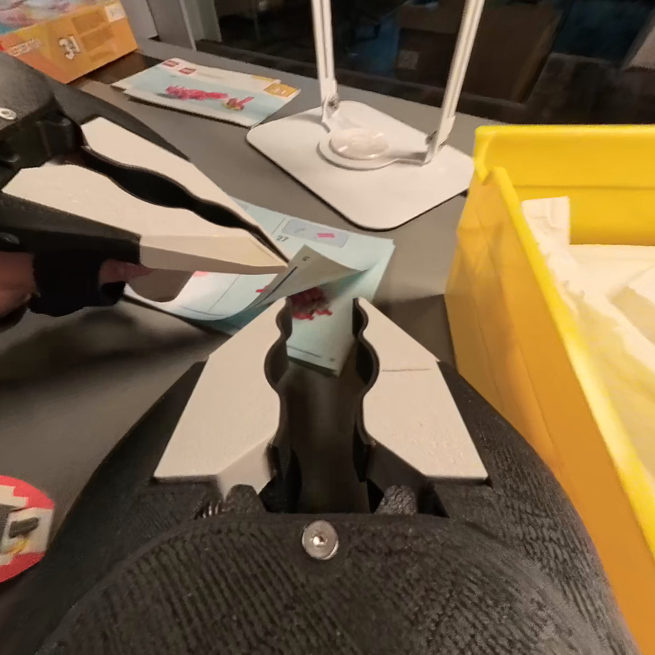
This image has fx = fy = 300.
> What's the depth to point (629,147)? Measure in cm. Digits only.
14.1
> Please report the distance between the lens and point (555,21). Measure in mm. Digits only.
1916
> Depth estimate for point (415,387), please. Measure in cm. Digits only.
8.6
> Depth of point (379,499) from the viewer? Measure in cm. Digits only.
14.5
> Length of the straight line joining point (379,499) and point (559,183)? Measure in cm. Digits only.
18.0
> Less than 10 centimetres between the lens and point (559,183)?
Nope.
